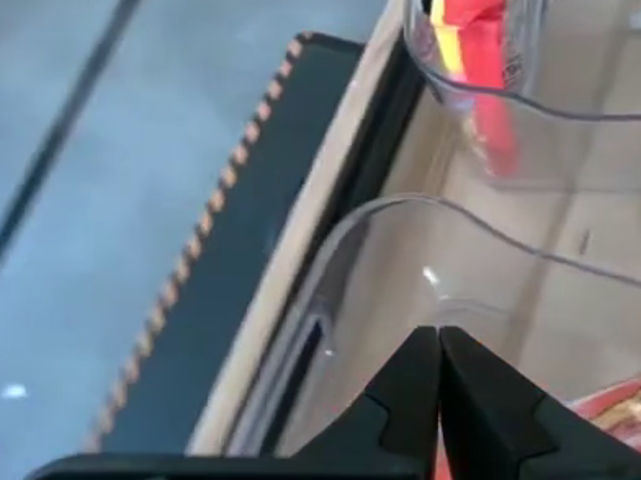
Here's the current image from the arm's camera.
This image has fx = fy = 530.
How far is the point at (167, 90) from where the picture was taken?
Around 1.5 meters.

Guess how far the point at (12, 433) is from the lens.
Around 1.4 meters.

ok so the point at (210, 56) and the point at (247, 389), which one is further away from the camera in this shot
The point at (210, 56).

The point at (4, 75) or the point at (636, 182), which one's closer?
The point at (636, 182).

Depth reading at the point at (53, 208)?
Around 1.5 meters.

